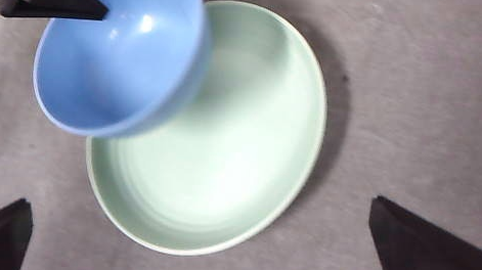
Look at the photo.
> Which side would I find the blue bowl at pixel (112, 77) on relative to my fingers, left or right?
left
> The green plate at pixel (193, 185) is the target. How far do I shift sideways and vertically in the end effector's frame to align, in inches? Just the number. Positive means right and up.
-0.2, -4.6
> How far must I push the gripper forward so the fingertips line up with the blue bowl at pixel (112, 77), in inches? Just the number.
9.7
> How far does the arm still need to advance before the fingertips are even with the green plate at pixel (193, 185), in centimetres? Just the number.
20.4
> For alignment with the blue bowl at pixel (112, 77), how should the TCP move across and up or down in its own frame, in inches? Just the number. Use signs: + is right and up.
-2.8, -1.7
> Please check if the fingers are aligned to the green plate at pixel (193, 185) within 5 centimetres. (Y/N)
N
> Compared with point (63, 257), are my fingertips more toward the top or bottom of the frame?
top
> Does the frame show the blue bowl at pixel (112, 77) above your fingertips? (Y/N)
Y
